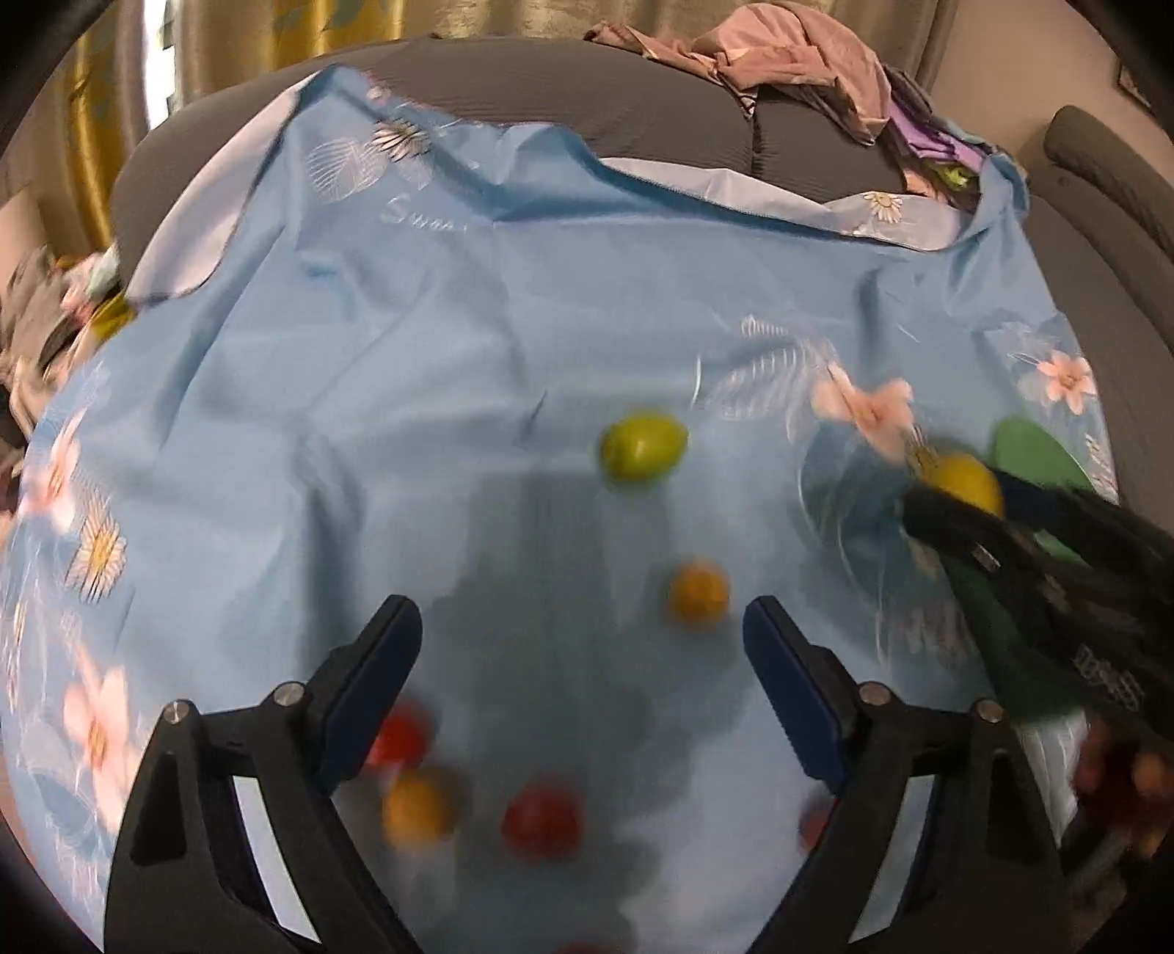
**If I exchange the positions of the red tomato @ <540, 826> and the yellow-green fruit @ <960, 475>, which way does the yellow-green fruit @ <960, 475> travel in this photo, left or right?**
left

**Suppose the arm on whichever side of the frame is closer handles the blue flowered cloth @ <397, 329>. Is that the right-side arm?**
no

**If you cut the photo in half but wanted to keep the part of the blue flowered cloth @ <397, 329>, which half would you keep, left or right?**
left

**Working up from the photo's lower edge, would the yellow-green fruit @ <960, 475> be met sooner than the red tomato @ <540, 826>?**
no

